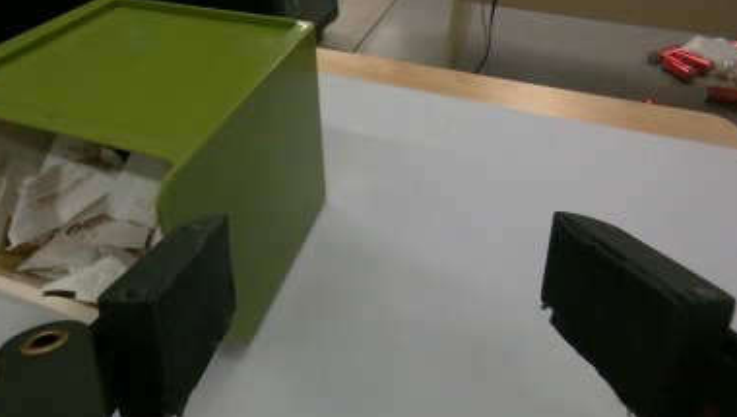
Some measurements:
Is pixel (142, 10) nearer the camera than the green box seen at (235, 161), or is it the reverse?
green box seen at (235, 161)

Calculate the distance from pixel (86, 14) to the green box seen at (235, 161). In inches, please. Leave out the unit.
5.6

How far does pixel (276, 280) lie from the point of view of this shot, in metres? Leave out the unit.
0.242

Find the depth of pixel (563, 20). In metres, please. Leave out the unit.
2.145

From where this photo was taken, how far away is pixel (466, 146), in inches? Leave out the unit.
13.9

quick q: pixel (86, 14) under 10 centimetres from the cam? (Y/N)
N

